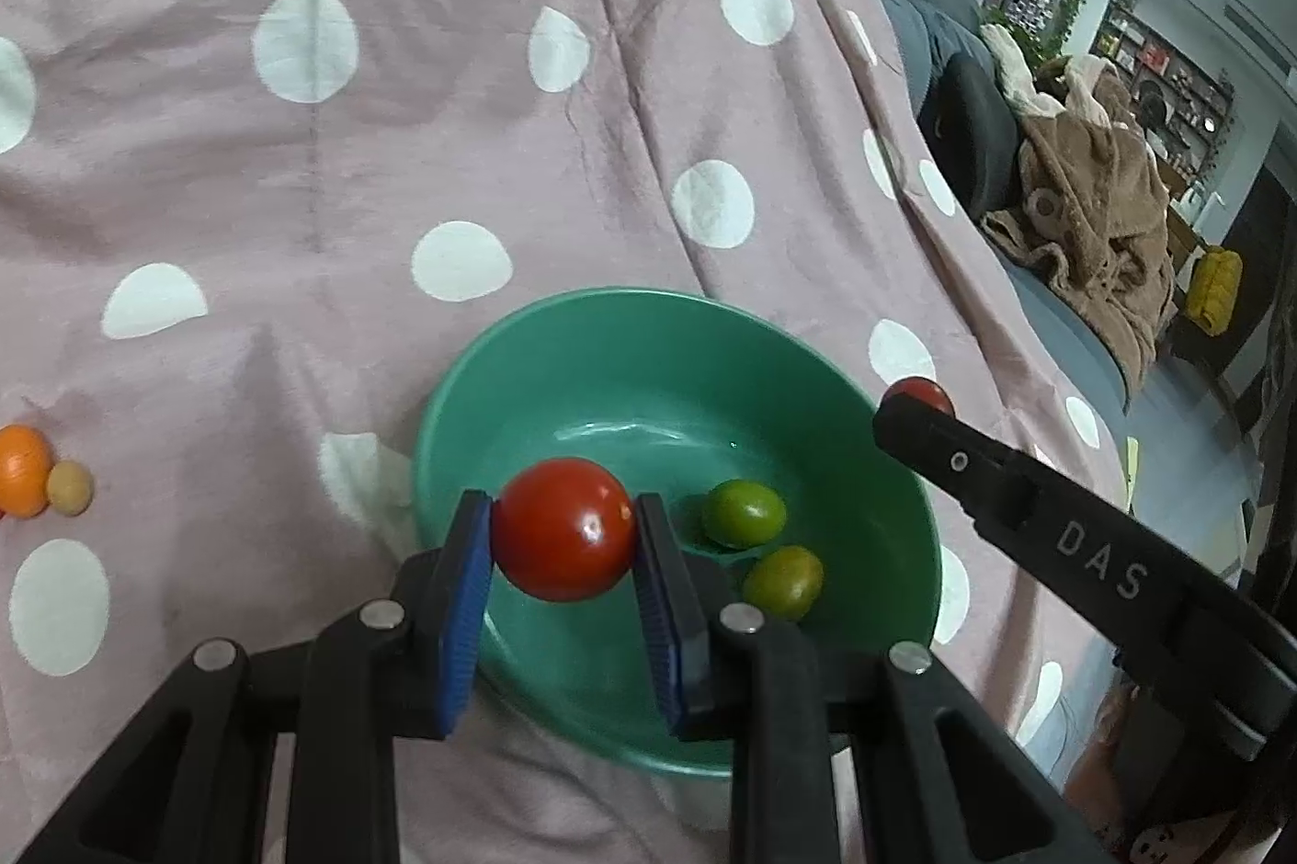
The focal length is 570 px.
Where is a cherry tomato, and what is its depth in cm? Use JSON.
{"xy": [563, 520], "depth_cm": 10.5}
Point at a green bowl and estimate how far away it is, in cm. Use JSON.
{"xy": [676, 392], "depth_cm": 28.6}
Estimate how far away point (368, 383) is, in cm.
28.0
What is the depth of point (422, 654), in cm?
7.0
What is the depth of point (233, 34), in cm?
22.9
